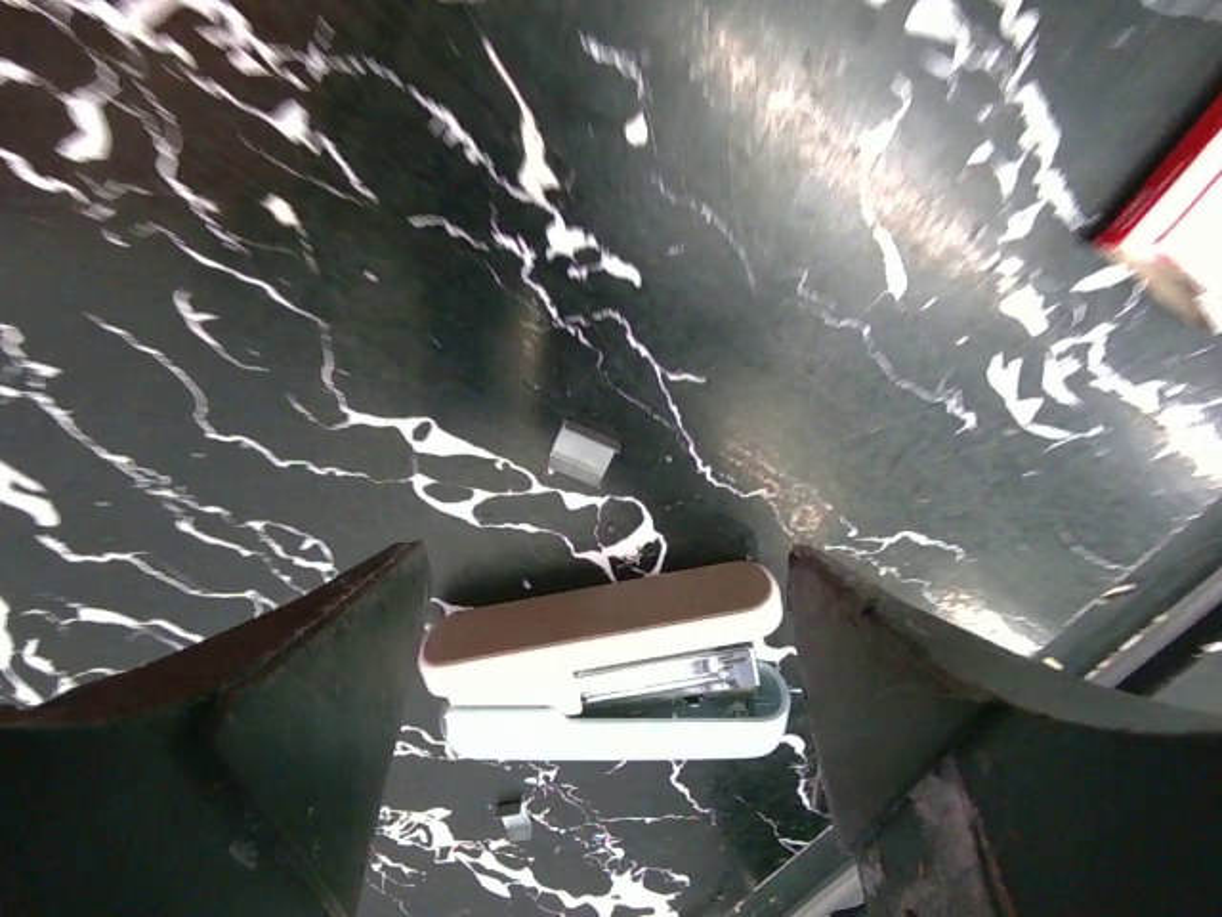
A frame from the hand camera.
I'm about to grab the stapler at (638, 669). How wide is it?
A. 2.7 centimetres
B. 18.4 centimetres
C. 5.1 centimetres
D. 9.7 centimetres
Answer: C.
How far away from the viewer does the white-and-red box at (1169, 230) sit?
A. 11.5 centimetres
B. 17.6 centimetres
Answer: B.
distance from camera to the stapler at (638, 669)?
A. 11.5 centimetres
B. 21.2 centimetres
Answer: B.
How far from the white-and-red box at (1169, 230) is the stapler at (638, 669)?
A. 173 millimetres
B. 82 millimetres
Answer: A.
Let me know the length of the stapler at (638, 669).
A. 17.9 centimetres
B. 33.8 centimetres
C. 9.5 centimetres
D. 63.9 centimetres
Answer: C.
